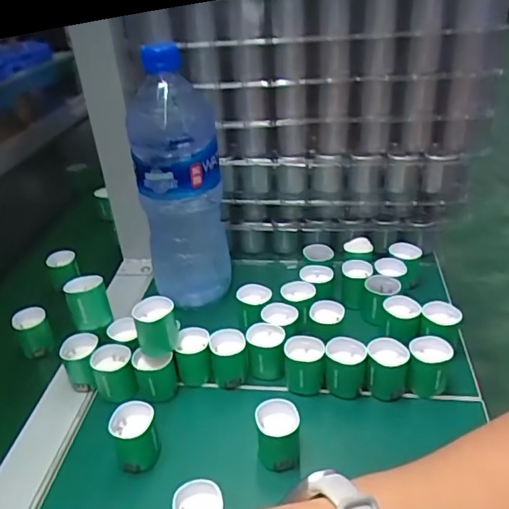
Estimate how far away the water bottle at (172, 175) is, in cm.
46.1
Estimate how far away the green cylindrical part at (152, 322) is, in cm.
39.8
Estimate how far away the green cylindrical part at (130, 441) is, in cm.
35.5
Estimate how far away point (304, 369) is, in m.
0.388
